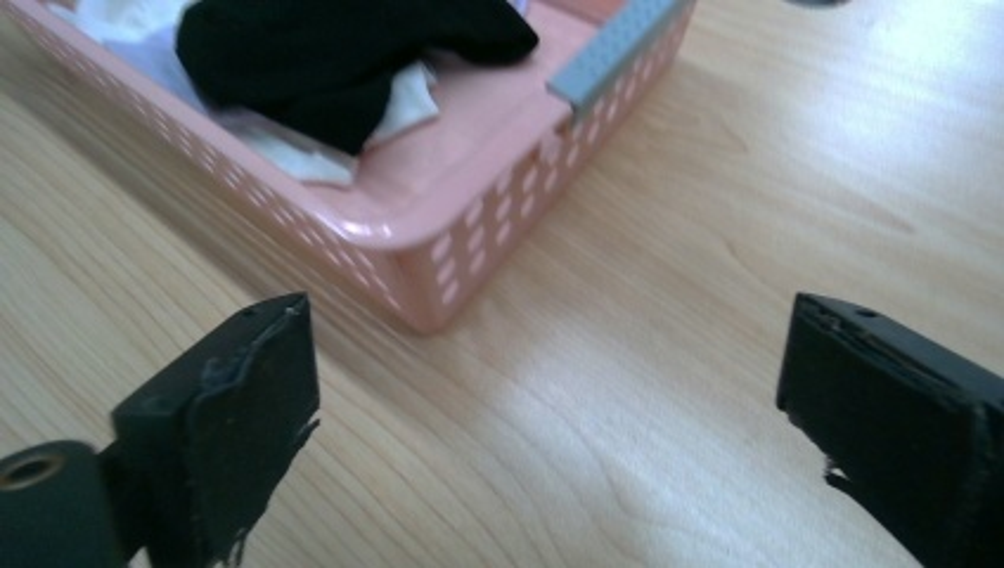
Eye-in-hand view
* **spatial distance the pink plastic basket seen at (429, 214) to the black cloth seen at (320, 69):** 0.148 meters
